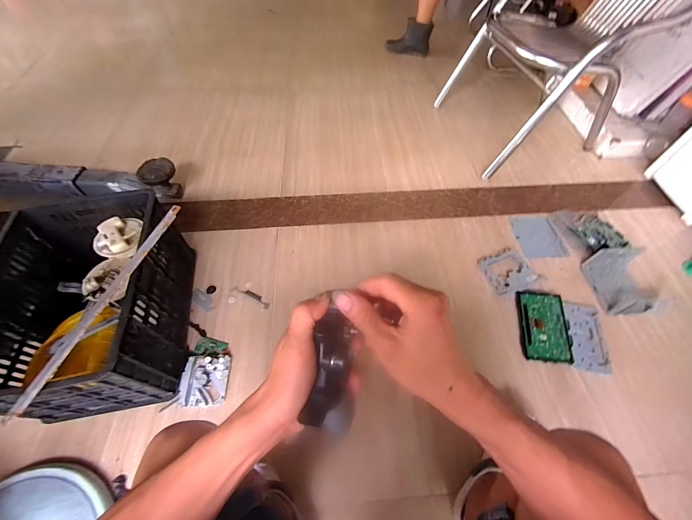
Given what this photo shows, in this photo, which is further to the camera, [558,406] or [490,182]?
[490,182]

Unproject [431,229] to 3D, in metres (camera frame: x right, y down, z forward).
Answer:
(0.296, -0.109, 1.054)

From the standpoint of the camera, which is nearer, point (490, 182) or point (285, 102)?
point (490, 182)

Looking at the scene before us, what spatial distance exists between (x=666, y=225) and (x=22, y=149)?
249.3 centimetres

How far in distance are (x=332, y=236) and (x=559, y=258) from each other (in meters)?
0.75

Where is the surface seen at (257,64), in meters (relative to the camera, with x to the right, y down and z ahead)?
(-0.543, -1.197, 1.867)

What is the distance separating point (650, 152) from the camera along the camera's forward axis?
1.12m

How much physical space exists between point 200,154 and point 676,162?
1.78 metres

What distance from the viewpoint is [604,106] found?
3.487 feet

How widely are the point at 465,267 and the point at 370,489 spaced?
0.65 metres

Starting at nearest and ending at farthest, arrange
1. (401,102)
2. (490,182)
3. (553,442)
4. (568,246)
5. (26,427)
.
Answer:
(553,442)
(26,427)
(568,246)
(490,182)
(401,102)

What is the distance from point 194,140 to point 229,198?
0.41 m

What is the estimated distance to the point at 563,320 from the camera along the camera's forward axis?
0.86 meters

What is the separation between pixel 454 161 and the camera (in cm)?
125.0

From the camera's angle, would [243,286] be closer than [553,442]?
No

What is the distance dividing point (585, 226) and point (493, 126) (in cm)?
58.3

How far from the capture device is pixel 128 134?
52.14 inches

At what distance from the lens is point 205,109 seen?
150.2cm

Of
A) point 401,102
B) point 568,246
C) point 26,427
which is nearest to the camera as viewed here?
point 26,427

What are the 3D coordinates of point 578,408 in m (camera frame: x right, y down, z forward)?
(0.583, 0.371, 0.765)

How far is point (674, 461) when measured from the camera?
0.71m

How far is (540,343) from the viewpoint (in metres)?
0.83

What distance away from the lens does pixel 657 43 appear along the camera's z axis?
1118 mm
